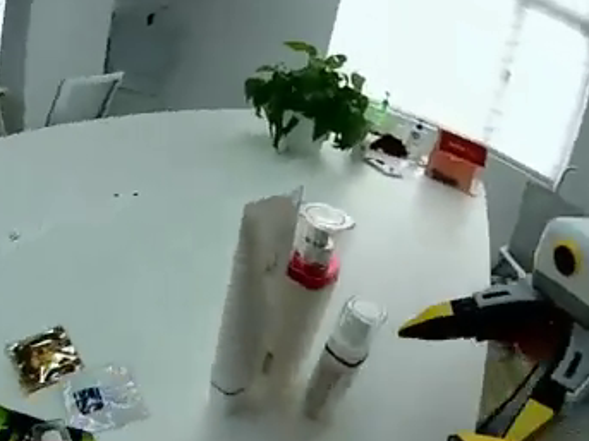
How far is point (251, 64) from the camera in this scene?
106.76 inches

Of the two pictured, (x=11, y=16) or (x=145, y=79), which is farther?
(x=145, y=79)

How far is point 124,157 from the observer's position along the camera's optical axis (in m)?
0.747

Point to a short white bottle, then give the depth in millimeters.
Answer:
(340, 356), 244 millimeters

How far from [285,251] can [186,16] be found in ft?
10.833

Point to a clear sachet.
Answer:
(107, 398)

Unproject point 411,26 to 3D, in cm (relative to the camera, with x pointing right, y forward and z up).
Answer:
(81.9, 216.6, 135.8)

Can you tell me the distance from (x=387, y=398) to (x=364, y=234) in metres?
0.383

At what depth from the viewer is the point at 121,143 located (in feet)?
2.746

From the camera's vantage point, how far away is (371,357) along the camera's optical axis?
0.373 metres

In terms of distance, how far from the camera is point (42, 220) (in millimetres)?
447

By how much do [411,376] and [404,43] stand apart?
2419 millimetres

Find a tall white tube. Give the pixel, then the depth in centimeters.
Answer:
(255, 296), 21.3 centimeters

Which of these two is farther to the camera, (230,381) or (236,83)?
(236,83)

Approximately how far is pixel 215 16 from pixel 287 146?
7.614 feet

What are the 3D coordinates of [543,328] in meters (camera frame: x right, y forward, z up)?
(0.211, 0.242, -0.079)

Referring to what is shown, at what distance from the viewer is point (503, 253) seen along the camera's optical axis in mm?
1437

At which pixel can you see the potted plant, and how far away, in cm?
(313,95), 93.8 cm

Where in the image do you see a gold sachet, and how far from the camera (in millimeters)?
(45, 357), 251 millimeters

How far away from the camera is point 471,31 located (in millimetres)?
1998

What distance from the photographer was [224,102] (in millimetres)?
2903

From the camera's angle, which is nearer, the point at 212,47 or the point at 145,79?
the point at 212,47

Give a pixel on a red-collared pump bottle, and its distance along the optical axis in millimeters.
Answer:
[313,268], 253 millimeters
